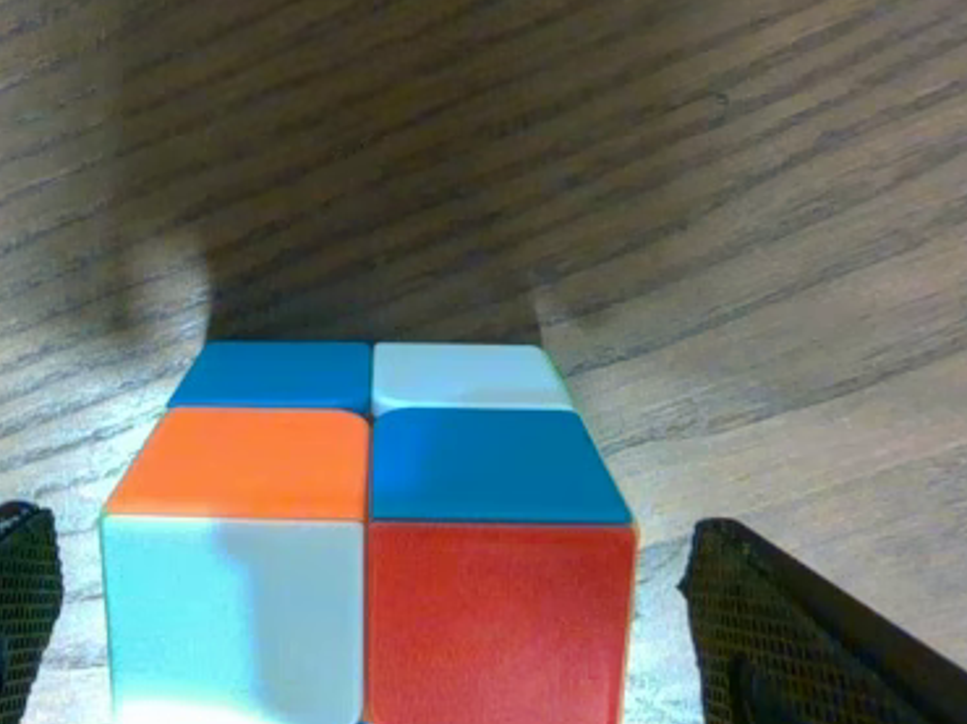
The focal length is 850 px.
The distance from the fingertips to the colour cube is 2cm.
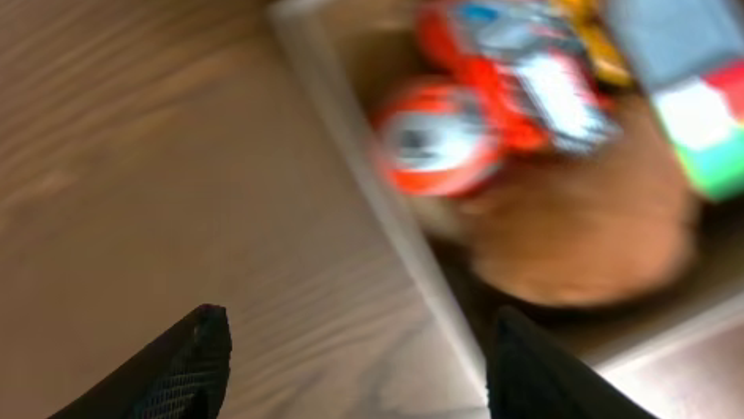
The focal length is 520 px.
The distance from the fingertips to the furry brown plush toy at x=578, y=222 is 17cm.
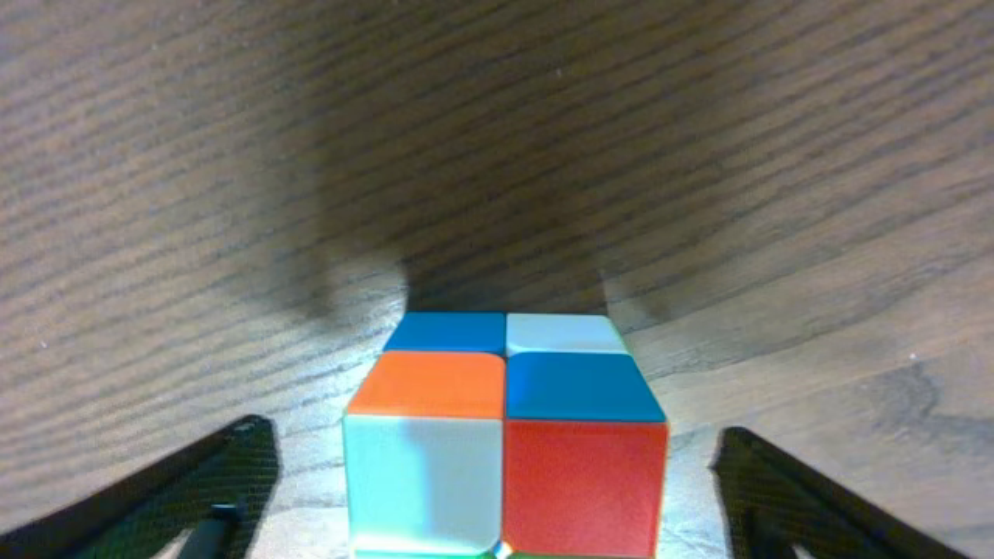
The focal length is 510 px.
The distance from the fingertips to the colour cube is 3cm.
